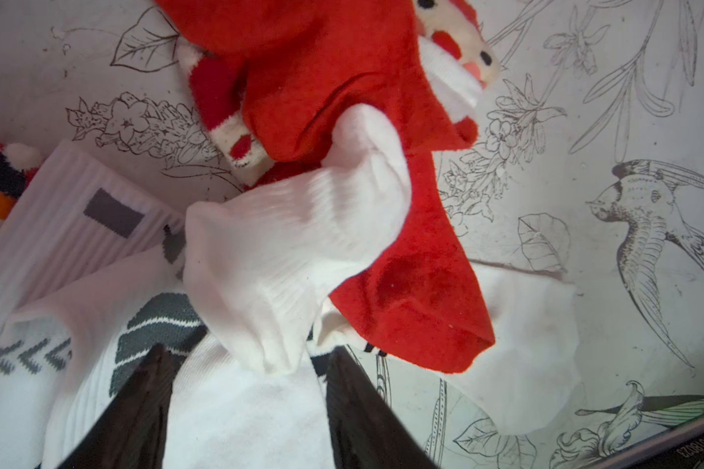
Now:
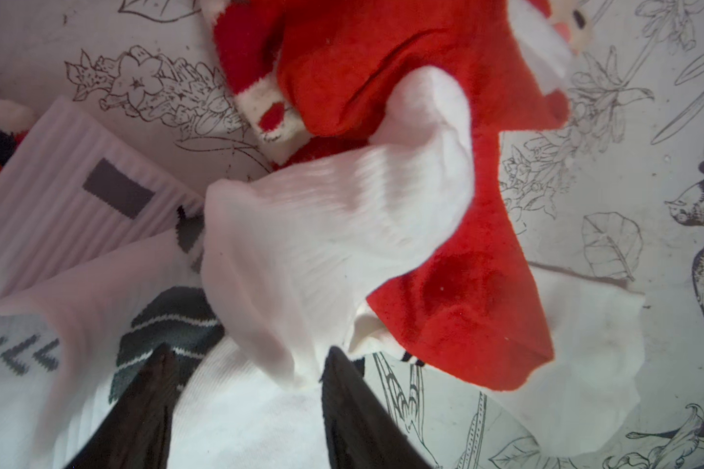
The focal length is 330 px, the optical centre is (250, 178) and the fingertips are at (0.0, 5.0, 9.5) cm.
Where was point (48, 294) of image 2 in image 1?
[57, 301]
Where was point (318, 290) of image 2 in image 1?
[285, 290]
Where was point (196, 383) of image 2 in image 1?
[184, 375]
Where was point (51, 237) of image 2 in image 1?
[58, 256]
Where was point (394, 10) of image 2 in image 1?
[330, 62]
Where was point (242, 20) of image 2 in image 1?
[212, 70]
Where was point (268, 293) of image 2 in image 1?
[242, 294]
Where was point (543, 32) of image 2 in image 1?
[455, 71]
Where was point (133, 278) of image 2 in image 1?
[128, 287]
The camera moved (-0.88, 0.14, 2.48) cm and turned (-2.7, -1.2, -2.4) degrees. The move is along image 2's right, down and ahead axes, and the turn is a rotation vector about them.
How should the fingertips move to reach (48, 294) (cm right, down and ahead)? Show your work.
In image 1: (57, 301)
Lens distortion: small
Corrected for the turn = (57, 301) rotated by (2.7, 1.2, 2.4) degrees = (65, 274)
Disparity in y = 274 − 294 = -20 px
Pixels from centre = 274 − 178 = 96 px
Depth = (focal length × move down − pixels from centre × move ahead) ÷ disparity = (330 × 0.14 − 96 × 2.48) ÷ (-20) = (46.2 − 238.08) ÷ (-20) = -191.88 ÷ (-20) = 9.6 cm
Right of the camera ≈ -5.9 cm
Down from the camera ≈ 3.2 cm
From the fingertips = (right, down, depth) − fingertips = (-5.9, 3.2, 9.6) − (0.0, 5.0, 9.5) = (-5.9, -1.8, 0.1) cm
Between the fingers? no
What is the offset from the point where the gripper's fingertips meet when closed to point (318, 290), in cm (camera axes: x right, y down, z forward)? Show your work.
In image 1: (285, 290)
Lens distortion: small
Corrected for the turn = (285, 290) rotated by (2.7, 1.2, 2.4) degrees = (287, 275)
Disparity in x = 287 − 318 = -31 px
Pixels from centre = 287 − 250 = 37 px
Depth = (focal length × move right − pixels from centre × move ahead) ÷ disparity = (330 × (-0.88) − 37 × 2.48) ÷ (-31) = (-290.4 − 91.76) ÷ (-31) = -382.16 ÷ (-31) = 12.3 cm
Right of the camera ≈ 2.5 cm
Down from the camera ≈ 3.9 cm
From the fingertips = (right, down, depth) − fingertips = (2.5, 3.9, 12.3) − (0.0, 5.0, 9.5) = (2.5, -1.1, 2.8) cm
Between the fingers? no
